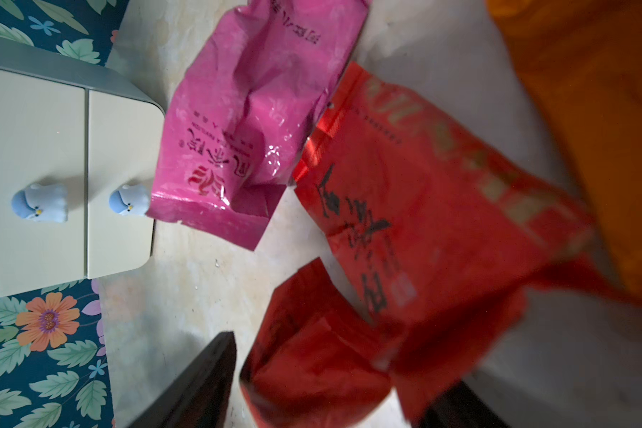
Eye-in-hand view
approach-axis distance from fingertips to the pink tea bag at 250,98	3.8 cm
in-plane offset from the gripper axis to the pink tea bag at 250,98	Left: 2.1 cm, up: 8.3 cm
